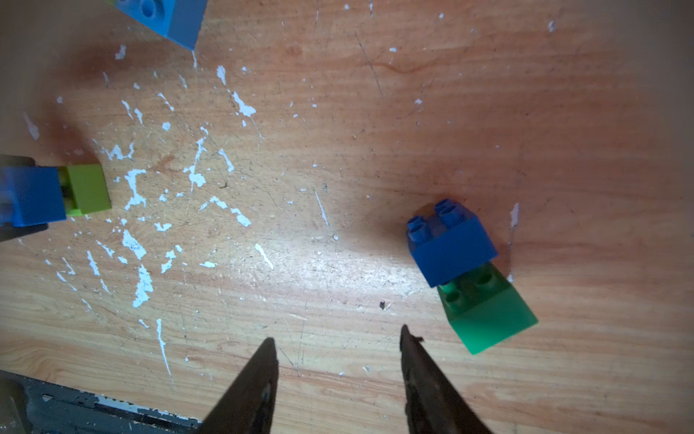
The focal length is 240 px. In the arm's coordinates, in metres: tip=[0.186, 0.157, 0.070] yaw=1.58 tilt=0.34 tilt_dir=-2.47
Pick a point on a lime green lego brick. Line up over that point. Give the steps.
Lime green lego brick: at (488, 312)
Going straight down, the gripper lands at: (361, 277)
Offset right in the picture ≈ 0.061 m
Offset up in the picture ≈ 0.005 m, ignoring height (the point only appears below the landing spot because of the viewpoint)
Picture right, in the arm's axes = (cos(yaw), sin(yaw)) = (cos(1.58), sin(1.58)) = (-0.009, 1.000)
Picture up, in the arm's axes = (-sin(yaw), cos(yaw)) = (-1.000, -0.009)
Move = offset right × picture right + offset up × picture up = 0.061 × (-0.009, 1.000) + 0.005 × (-1.000, -0.009) = (-0.006, 0.061) m
New position = tip + move = (0.186, 0.157) + (-0.006, 0.061) = (0.180, 0.218) m
Length of the move = √((-0.006)² + 0.061²) = 0.061 m
Lined up before the move (within 0.02 m)? 0.061 ≥ 0.02, so no
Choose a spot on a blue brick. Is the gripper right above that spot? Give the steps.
Blue brick: at (449, 243)
Going straight down, the gripper lands at: (361, 277)
Offset right in the picture ≈ 0.042 m
Offset up in the picture ≈ 0.036 m
Picture right, in the arm's axes = (cos(yaw), sin(yaw)) = (cos(1.58), sin(1.58)) = (-0.009, 1.000)
Picture up, in the arm's axes = (-sin(yaw), cos(yaw)) = (-1.000, -0.009)
Move = offset right × picture right + offset up × picture up = 0.042 × (-0.009, 1.000) + 0.036 × (-1.000, -0.009) = (-0.036, 0.042) m
New position = tip + move = (0.186, 0.157) + (-0.036, 0.042) = (0.150, 0.199) m
Length of the move = √((-0.036)² + 0.042²) = 0.055 m
Lined up (within 0.02 m)? 0.055 ≥ 0.02, so no
